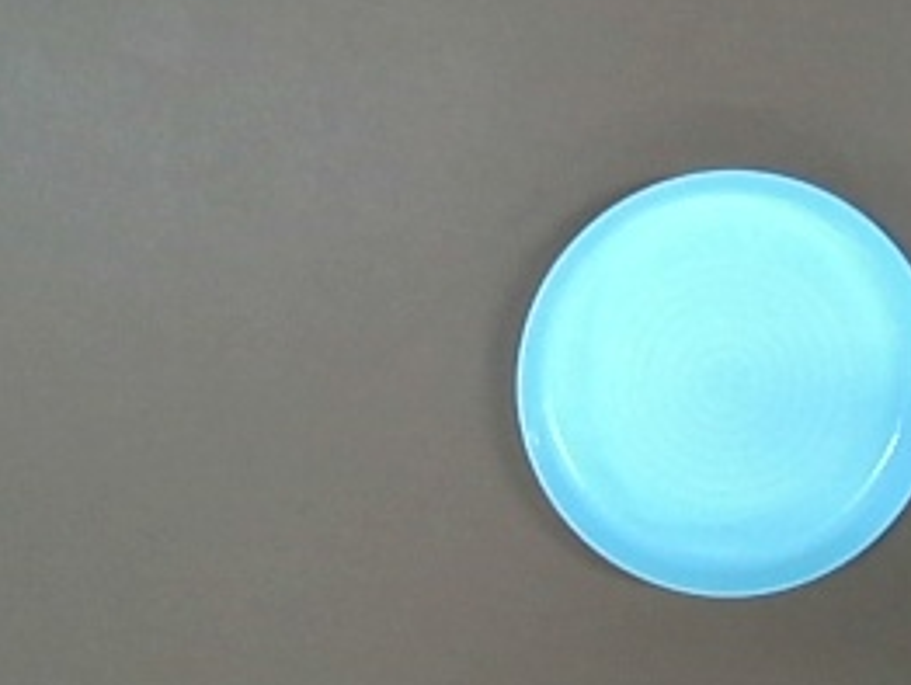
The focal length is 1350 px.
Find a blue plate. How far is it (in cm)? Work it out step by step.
Pixel: (728, 363)
Edge pixels: (731, 172), (731, 596)
Apparent size = 596 - 172 = 424 px
True size: about 18.5 cm
Depth = focal length * true size / apparent size = 1350 * 18.5 / 424 = 58.9 cm
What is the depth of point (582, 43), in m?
0.591
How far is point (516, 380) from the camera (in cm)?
60.0
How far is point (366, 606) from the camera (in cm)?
60.4
